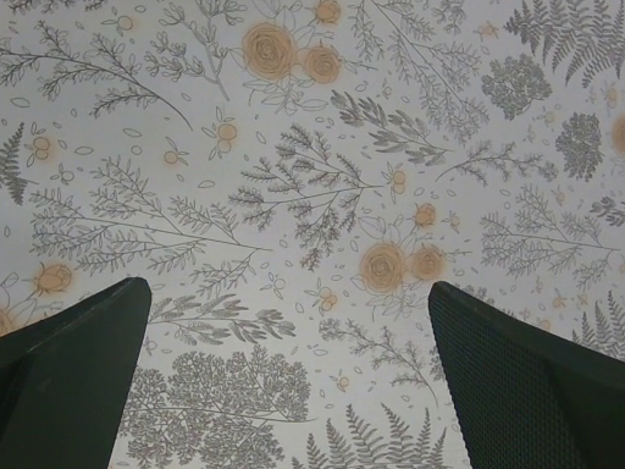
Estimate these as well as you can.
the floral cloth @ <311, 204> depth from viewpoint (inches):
13.9
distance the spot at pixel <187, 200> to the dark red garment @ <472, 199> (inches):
no dark red garment in this image
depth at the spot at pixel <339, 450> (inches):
14.7
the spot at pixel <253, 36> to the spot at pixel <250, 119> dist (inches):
2.3
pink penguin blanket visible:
false
